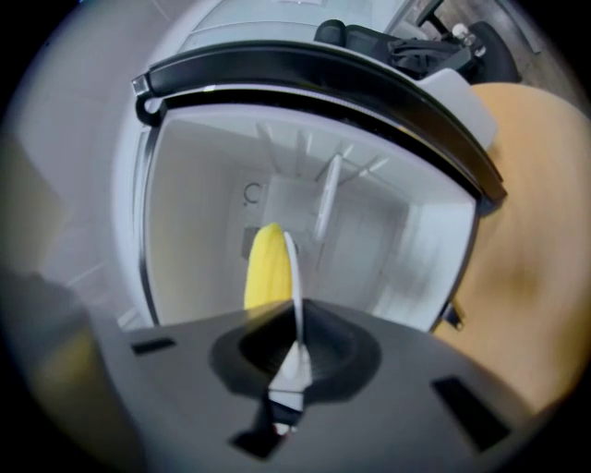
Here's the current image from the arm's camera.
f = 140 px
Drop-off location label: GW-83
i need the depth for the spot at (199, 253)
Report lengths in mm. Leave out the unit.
207
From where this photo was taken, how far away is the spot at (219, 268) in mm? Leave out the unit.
286
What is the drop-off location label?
GW-83
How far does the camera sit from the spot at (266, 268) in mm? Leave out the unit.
132
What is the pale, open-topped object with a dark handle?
It is a bin-like container, possibly a cooler.
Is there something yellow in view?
Yes, there is.
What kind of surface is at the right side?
It is a light wood-coloured surface with a rounded edge.
